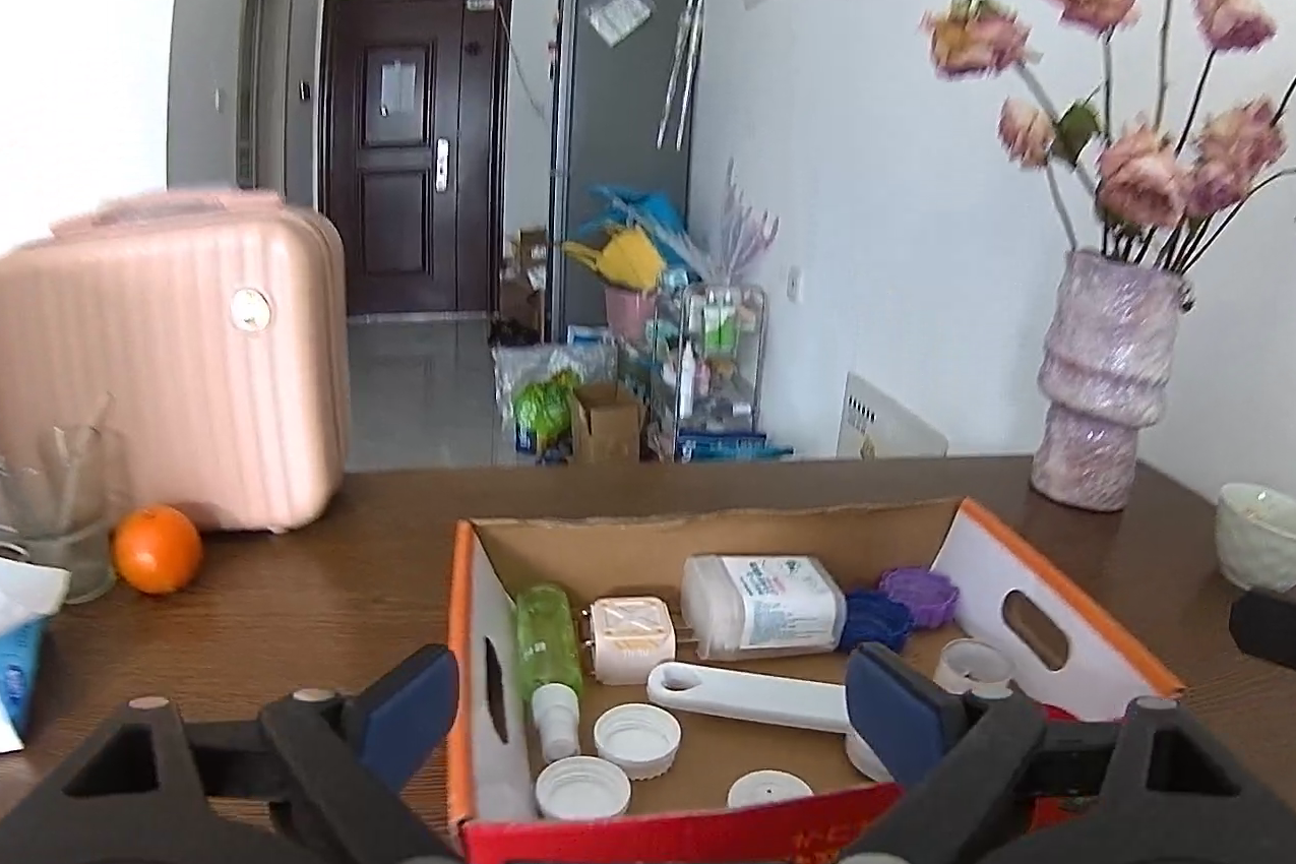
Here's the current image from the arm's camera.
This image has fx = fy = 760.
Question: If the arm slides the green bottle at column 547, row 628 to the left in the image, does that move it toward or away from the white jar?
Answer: away from

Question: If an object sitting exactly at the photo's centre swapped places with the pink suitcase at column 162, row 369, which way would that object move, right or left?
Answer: left

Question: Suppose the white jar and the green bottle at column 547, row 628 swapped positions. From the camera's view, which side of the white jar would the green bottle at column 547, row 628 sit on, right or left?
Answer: right

